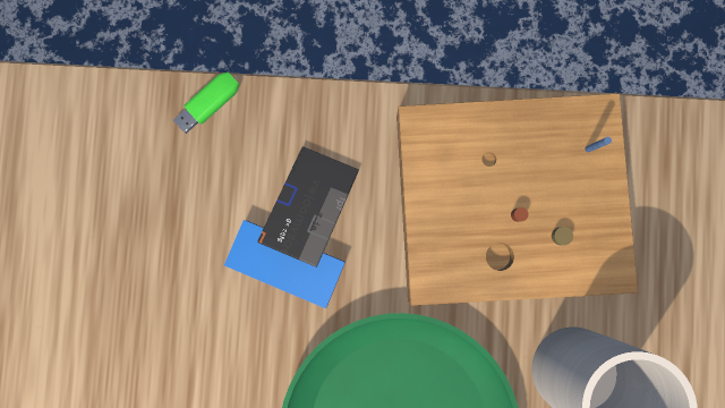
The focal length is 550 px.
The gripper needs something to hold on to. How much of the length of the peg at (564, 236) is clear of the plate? 6mm.
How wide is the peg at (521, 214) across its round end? 9mm.
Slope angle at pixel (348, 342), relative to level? 40°.
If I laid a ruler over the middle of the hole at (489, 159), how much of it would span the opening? 9mm.
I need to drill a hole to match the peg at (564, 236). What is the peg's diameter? 11mm.
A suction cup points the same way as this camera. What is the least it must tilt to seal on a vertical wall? 86°.
